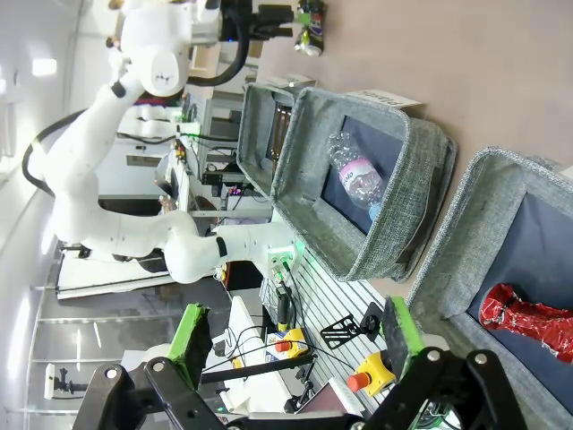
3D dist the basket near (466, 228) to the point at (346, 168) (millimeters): 233
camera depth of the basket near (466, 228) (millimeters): 323
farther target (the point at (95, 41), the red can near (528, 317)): point at (95, 41)
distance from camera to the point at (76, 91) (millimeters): 3884
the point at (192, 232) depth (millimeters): 883
